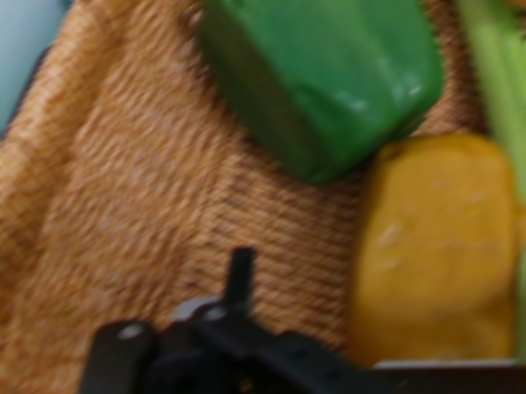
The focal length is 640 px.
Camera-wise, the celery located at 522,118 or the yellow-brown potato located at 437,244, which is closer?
The yellow-brown potato.
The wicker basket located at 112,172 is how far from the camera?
21.6 cm.
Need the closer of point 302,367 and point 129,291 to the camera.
Point 302,367.
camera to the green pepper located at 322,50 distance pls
19.4 cm.
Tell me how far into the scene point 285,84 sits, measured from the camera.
19.6 cm.
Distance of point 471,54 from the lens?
25.3 cm.
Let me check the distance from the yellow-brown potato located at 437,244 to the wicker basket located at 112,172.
10.8 cm.
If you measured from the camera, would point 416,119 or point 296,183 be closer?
Point 416,119.
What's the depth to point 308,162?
21.5 cm.
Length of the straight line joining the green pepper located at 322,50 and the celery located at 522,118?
8.9 cm.
